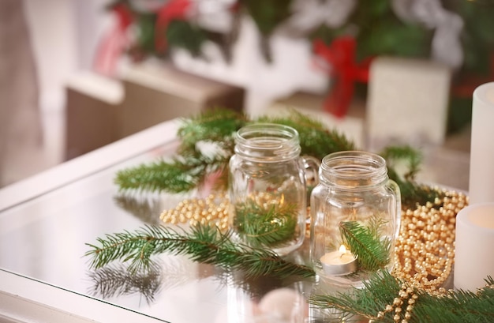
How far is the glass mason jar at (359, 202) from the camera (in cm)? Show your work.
Edges: (355, 150), (355, 286)
True size ≈ 13.7 cm
Size in the image = 286 − 150 = 136 px
Focal length ≈ 1250 px
Depth = focal length × true size / size in the image = 1250 × 13.7 / 136 = 125.9 cm
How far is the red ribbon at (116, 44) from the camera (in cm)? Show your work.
Edges: (125, 4), (98, 72)
True size ≈ 20.8 cm
Size in the image = √((125 − 98)² + (72 − 4)²) = 73 px
Depth = focal length × true size / size in the image = 1250 × 20.8 / 73 = 356.2 cm
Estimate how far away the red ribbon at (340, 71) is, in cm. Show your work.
Edges: (342, 36), (342, 117)
True size ≈ 17.9 cm
Size in the image = 117 − 36 = 81 px
Depth = focal length × true size / size in the image = 1250 × 17.9 / 81 = 276.2 cm
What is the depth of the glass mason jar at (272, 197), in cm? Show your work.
Edges: (276, 123), (279, 255)
True size ≈ 14.1 cm
Size in the image = √((279 − 276)² + (255 − 123)²) = 132 px
Depth = focal length × true size / size in the image = 1250 × 14.1 / 132 = 133.5 cm
